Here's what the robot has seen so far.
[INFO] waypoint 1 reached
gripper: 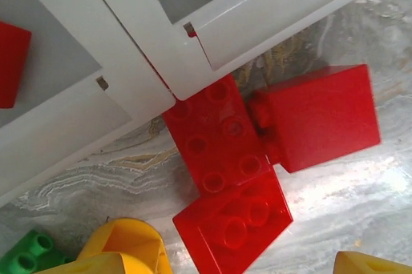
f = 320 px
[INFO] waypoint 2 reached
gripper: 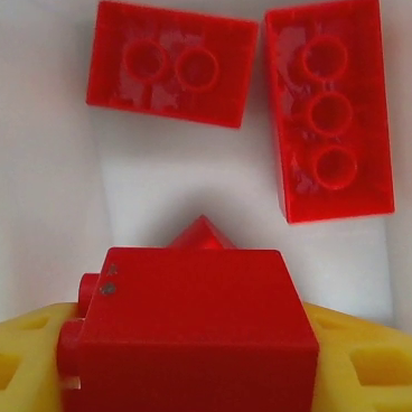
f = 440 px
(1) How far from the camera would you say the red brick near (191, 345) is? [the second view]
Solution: 73 millimeters
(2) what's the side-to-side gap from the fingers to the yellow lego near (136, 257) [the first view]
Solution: 36 millimeters to the left
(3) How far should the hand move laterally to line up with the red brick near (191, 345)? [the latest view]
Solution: 2 millimeters to the right
